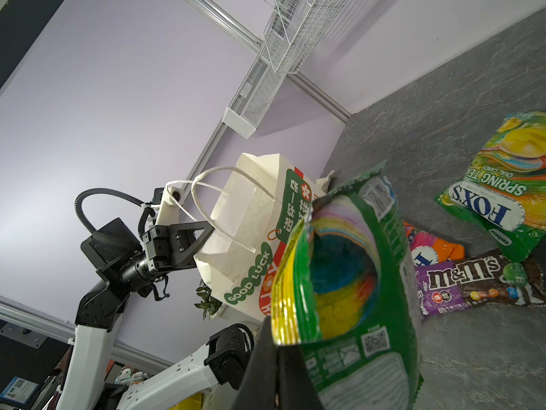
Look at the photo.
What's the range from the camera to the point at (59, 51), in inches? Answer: 26.1
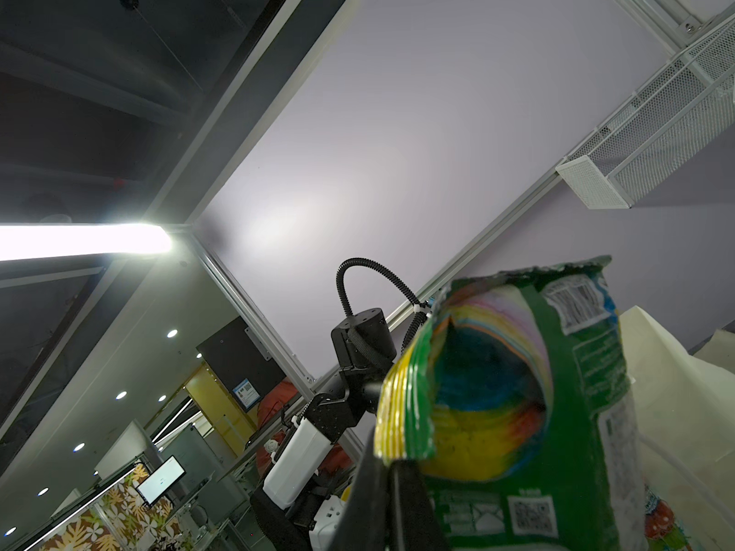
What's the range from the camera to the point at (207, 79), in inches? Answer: 87.6
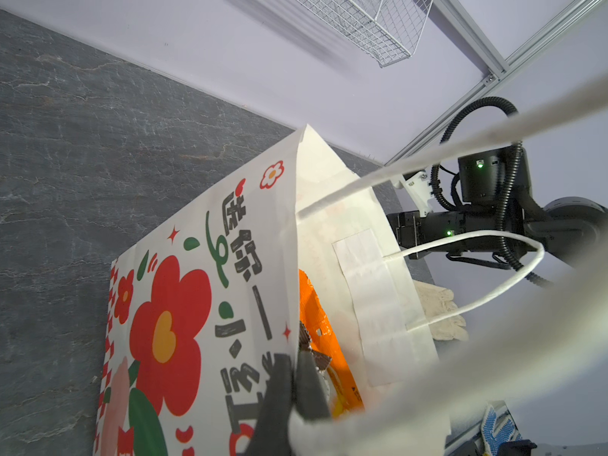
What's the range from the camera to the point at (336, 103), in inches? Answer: 27.9
